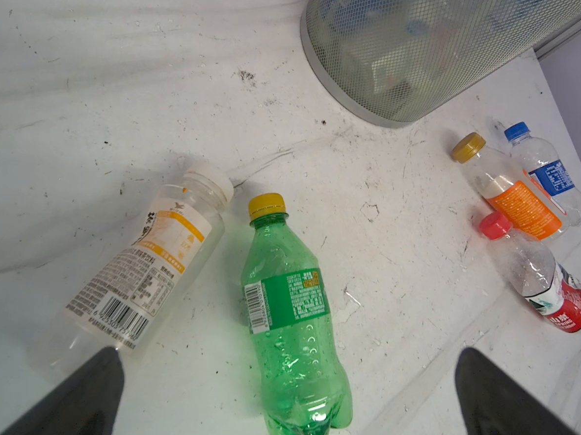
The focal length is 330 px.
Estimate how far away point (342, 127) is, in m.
0.40
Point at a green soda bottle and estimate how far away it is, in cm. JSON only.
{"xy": [305, 385], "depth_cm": 21.4}
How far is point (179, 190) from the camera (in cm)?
22.4
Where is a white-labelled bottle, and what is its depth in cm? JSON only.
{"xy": [116, 313], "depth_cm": 18.0}
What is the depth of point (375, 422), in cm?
28.1
